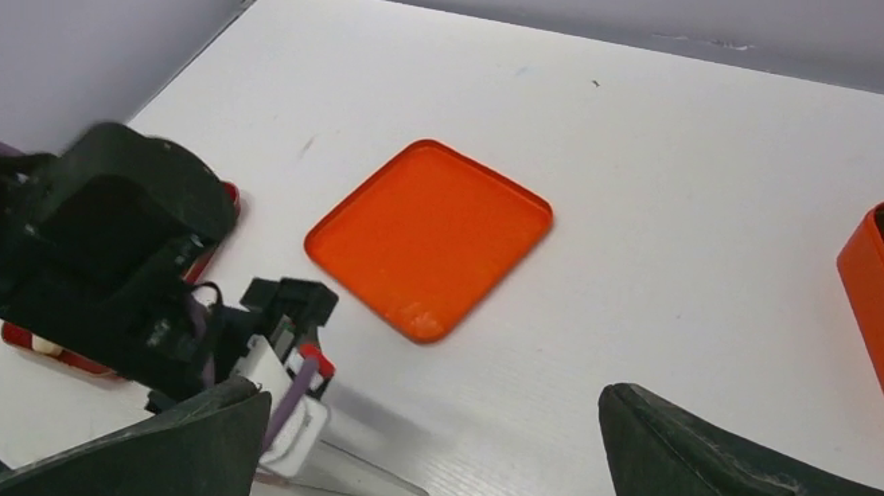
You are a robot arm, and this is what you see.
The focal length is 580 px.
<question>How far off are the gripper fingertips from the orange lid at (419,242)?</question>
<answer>41.4 centimetres.</answer>
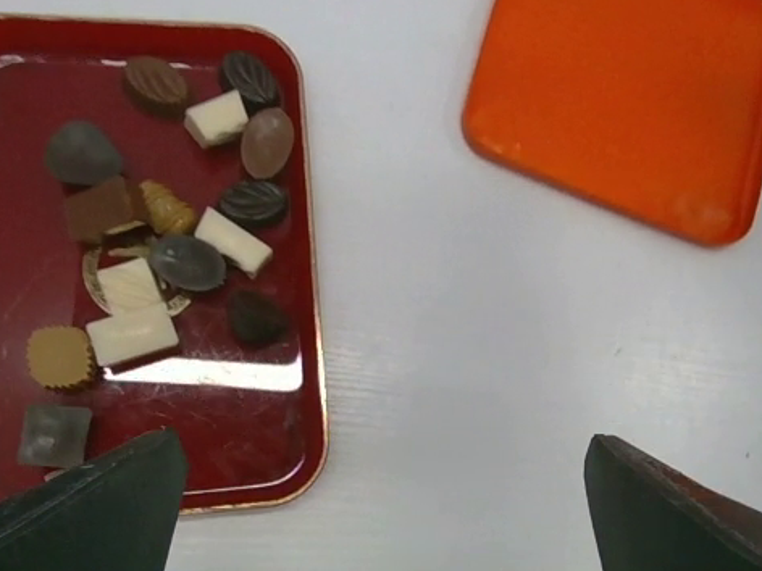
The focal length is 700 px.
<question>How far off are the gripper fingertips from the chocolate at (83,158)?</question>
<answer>25.0 centimetres.</answer>
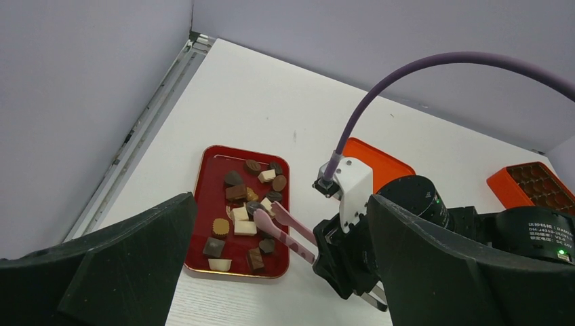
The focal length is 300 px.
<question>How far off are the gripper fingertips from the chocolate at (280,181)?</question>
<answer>40.7 centimetres.</answer>
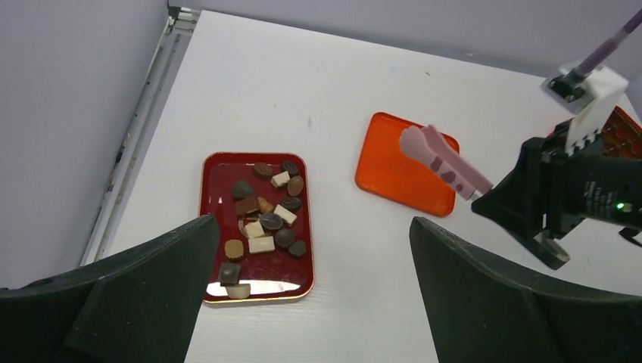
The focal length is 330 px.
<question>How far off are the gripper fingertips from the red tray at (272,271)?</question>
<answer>35.7 centimetres.</answer>
